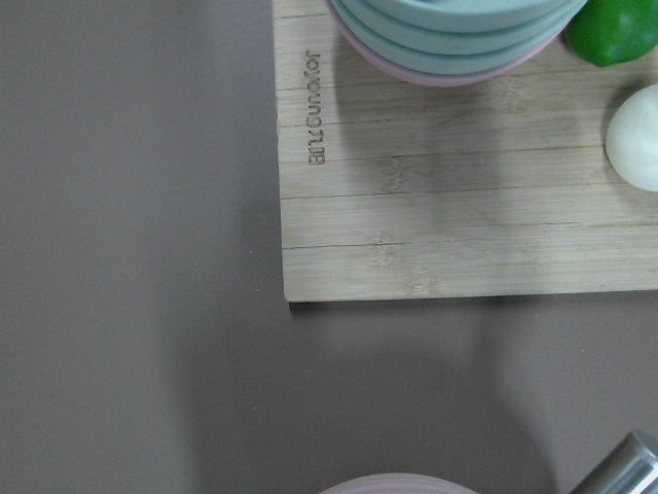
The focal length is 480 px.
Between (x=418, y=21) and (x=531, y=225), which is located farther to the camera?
(x=531, y=225)

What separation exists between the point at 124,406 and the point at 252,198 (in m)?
0.164

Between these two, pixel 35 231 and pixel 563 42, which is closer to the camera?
pixel 563 42

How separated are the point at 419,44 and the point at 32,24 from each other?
0.277 metres

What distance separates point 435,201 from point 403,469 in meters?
0.171

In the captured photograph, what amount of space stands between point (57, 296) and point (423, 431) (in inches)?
10.21

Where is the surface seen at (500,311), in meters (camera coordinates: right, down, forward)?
(0.105, 0.041, 0.295)

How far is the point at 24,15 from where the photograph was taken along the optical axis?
12.70 inches

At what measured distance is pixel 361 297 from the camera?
29.3 centimetres

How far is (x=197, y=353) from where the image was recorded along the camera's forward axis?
0.314 meters

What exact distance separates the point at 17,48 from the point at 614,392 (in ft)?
1.472

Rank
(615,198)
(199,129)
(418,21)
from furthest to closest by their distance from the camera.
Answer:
(199,129)
(615,198)
(418,21)

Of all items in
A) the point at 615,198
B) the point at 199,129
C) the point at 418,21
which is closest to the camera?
the point at 418,21

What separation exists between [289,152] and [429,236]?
0.329 ft

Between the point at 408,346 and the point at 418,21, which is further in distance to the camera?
the point at 408,346

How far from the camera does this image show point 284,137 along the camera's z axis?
296 mm

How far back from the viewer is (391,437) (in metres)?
0.303

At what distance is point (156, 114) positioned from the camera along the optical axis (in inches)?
12.38

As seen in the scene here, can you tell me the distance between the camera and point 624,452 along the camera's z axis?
0.576 feet

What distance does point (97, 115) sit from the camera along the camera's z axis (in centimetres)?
31.9

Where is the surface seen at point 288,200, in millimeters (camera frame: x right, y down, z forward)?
(-26, -28, 296)

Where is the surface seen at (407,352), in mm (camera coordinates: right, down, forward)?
(49, 68, 301)

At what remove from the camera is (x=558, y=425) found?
29.3cm
